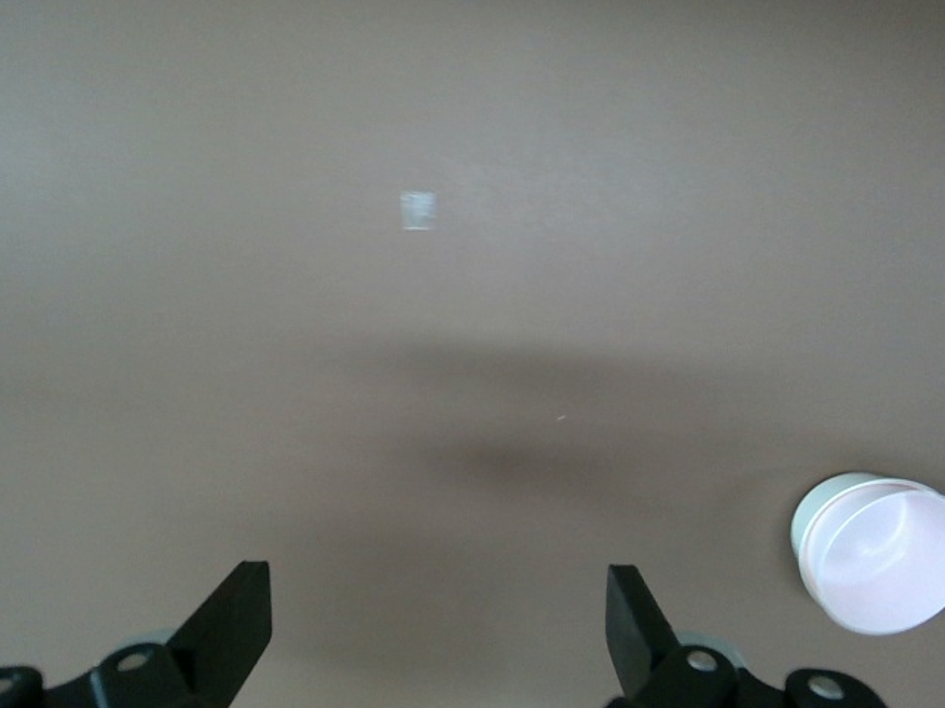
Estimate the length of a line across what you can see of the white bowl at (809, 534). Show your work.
Actual size ~ 12.6 cm
Edge pixels: (868, 474), (868, 634)
Size in pixels = 634 - 474 = 160 px
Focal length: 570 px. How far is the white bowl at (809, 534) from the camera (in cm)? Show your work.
Depth = focal length * actual size / size in pixels = 570 * 12.6 / 160 = 44.9 cm
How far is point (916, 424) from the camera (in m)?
0.458
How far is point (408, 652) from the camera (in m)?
0.541
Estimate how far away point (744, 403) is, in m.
0.469
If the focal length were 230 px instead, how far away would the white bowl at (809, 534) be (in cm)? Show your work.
Depth = focal length * actual size / size in pixels = 230 * 12.6 / 160 = 18.1 cm
